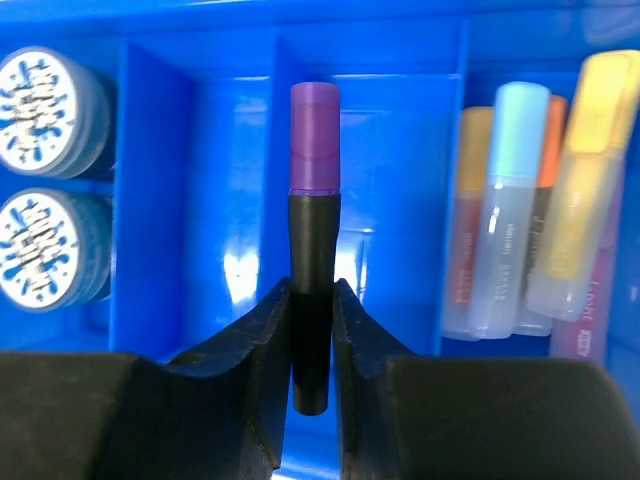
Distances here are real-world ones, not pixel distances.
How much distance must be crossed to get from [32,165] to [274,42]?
0.14 m

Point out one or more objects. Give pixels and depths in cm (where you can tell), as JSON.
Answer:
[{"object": "blue tray", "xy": [450, 150]}, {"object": "purple-capped highlighter", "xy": [313, 200], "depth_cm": 11.3}]

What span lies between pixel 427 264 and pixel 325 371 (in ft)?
0.36

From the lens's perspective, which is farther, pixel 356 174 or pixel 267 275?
pixel 356 174

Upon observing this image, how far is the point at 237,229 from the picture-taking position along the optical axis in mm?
246

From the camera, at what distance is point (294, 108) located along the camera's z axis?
11.0 cm

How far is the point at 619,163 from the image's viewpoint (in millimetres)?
166

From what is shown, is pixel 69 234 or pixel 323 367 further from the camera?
pixel 69 234

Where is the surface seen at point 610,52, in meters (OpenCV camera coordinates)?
(0.119, -0.078, 0.163)

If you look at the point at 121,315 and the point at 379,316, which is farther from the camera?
the point at 121,315

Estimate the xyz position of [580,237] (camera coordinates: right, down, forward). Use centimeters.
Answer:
(11.0, 0.0, 17.1)

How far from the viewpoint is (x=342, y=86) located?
224 millimetres

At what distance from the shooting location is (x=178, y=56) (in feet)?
0.70

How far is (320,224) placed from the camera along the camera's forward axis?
11.5 cm

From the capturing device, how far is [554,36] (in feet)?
0.52

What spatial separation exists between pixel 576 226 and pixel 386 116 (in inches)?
4.33

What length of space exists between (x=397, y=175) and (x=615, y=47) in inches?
4.31

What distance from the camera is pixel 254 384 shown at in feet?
0.26
